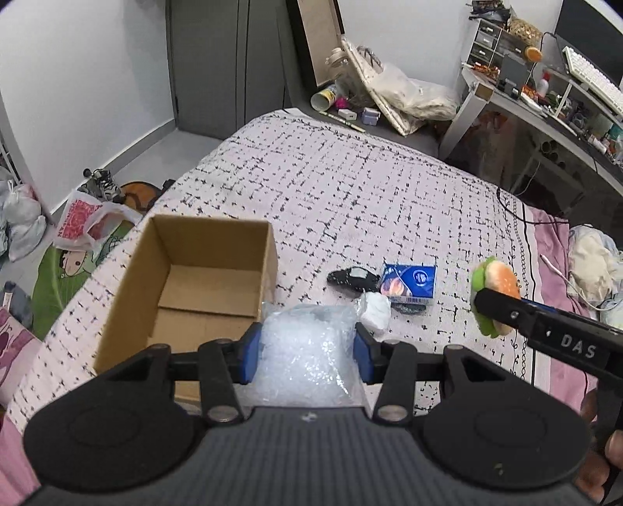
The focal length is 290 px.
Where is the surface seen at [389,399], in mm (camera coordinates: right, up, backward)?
(20, -35, -65)

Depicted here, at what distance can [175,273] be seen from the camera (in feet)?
1.21

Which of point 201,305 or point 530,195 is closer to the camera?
point 201,305

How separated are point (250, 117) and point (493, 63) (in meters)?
1.11

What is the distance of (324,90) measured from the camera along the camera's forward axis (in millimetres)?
786

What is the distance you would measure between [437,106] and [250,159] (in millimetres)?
562

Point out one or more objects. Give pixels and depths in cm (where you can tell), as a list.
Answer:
- clear bubble-wrap bag (308, 358)
- blue tissue pack (409, 280): 34.9 cm
- desk (519, 106): 45.9 cm
- patterned bedspread (351, 195): 50.8 cm

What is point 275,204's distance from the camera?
463 mm

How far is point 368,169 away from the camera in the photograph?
22.01 inches

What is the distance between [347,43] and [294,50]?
16.4 centimetres

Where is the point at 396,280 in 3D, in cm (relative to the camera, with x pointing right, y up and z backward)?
(11.2, -2.6, -35.8)

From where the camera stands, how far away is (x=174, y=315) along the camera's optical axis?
33.5 centimetres

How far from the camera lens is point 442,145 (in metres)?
0.77

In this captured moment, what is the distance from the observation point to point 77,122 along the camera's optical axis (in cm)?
85.0

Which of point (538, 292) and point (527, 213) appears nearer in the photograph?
point (538, 292)

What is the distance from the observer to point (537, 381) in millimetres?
308

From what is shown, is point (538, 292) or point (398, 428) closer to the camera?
point (398, 428)

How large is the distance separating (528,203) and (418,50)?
686mm
